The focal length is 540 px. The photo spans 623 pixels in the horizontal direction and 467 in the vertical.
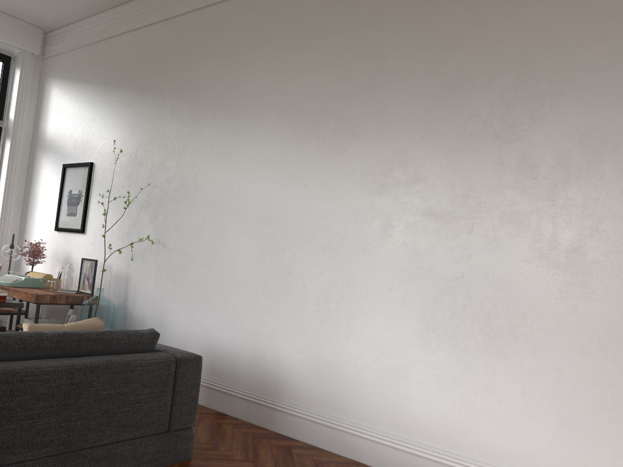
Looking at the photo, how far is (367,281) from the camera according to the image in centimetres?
377

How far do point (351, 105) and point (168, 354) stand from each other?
2.20 metres

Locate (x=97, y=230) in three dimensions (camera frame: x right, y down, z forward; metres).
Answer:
(-2.36, -0.17, 5.94)

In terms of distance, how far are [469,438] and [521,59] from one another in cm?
231

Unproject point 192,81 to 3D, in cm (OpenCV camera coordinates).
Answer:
(-115, -158, 520)

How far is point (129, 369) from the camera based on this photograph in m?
2.97

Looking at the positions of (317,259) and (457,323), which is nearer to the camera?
(457,323)

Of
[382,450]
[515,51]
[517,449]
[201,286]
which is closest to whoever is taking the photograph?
[517,449]

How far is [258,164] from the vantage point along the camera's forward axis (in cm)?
453

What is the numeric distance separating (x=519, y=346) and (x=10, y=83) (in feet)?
23.3

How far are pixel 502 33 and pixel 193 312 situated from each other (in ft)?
10.9

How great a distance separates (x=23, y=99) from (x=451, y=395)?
21.4 ft

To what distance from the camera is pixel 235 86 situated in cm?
482

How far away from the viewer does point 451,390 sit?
3.33m

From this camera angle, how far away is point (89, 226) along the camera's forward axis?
6.05m

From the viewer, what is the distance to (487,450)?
10.3 feet

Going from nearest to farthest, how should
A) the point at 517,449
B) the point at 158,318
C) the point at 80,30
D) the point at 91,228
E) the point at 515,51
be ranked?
the point at 517,449, the point at 515,51, the point at 158,318, the point at 91,228, the point at 80,30

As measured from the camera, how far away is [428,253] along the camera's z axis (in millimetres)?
3510

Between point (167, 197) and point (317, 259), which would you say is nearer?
point (317, 259)

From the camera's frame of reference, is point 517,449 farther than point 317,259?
No

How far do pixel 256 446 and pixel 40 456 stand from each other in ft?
4.91

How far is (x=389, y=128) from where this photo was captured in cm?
379

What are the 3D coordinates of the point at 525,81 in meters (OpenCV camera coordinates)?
(1.29, -0.99, 3.24)
